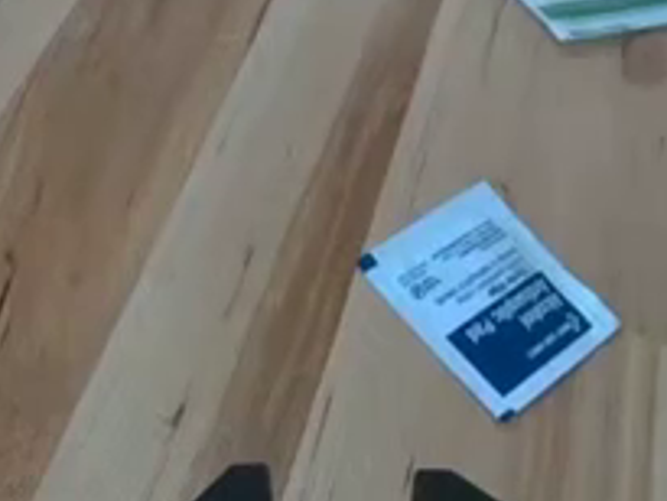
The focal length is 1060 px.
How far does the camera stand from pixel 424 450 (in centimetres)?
22.3

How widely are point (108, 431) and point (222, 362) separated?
30mm

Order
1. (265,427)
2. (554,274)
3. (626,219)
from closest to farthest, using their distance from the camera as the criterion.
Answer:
(265,427) < (554,274) < (626,219)

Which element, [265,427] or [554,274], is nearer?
[265,427]

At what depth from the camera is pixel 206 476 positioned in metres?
0.202

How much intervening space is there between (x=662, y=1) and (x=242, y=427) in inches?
8.76

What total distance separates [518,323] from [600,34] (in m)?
0.121

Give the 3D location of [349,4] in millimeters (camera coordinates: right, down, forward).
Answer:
(4, -68, 301)

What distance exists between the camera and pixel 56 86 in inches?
9.73

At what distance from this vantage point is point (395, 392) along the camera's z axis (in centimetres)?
22.9

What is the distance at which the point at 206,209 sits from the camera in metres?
0.241

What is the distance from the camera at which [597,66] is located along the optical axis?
0.322 meters

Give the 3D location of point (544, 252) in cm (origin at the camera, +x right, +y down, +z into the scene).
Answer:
(5.3, 0.1, 27.0)

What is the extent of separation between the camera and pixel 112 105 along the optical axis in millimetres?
249

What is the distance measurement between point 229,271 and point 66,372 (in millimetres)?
45

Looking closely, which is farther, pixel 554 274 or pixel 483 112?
pixel 483 112

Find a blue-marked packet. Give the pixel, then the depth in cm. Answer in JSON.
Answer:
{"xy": [486, 297], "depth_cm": 25.4}

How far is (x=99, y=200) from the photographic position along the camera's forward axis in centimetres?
23.2
